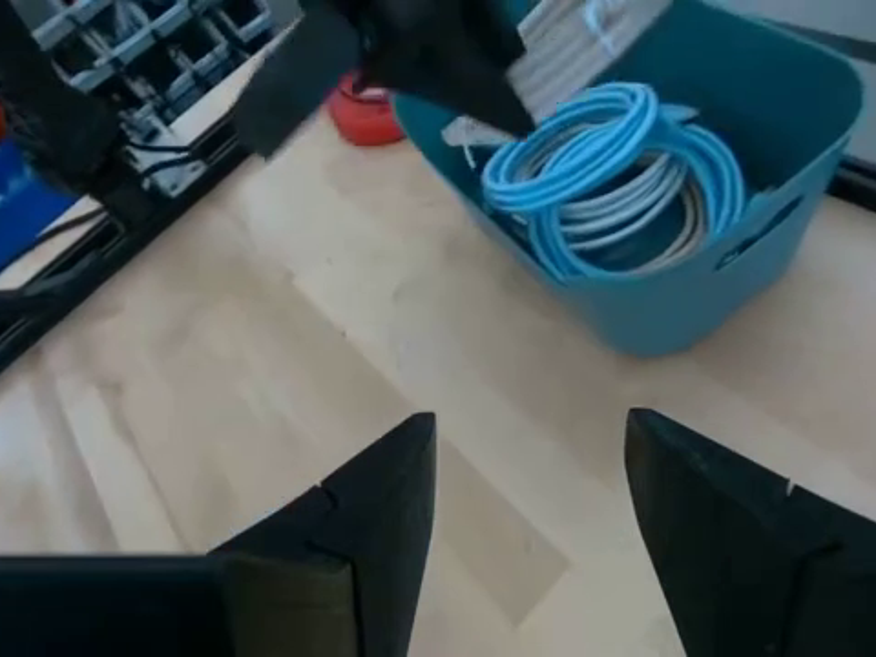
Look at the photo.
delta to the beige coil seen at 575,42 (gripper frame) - 0.031 m right, then 0.082 m up, then 0.169 m forward.
